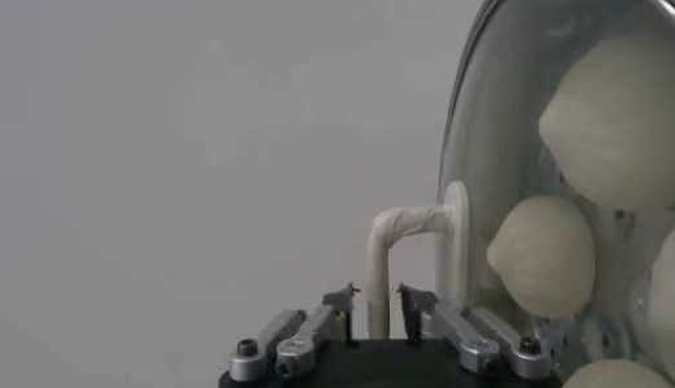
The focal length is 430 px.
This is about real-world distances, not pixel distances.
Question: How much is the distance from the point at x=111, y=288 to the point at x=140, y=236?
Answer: 0.071 m

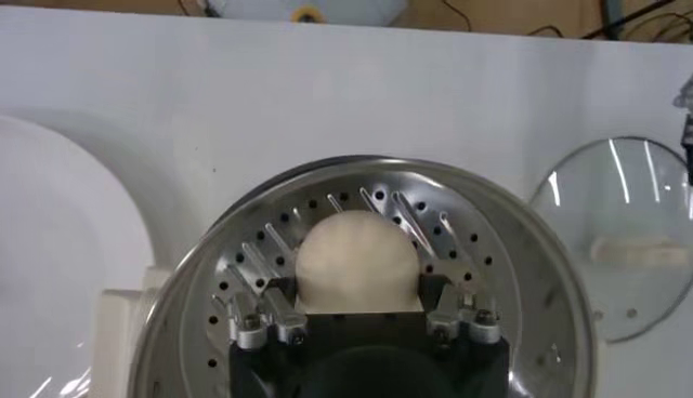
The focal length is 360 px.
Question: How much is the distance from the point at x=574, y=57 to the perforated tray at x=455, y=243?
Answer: 0.329 m

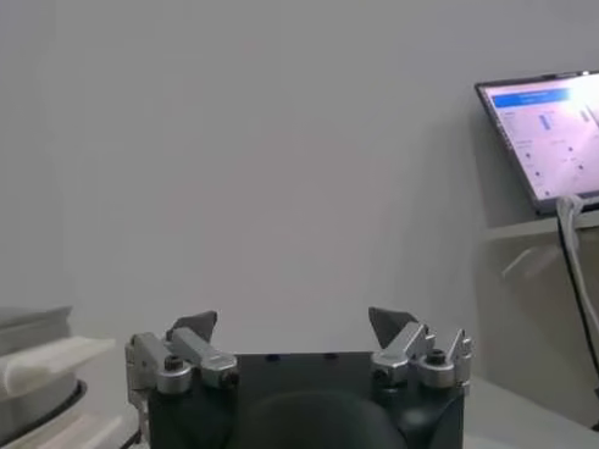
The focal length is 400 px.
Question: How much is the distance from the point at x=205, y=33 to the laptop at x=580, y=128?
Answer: 0.597 m

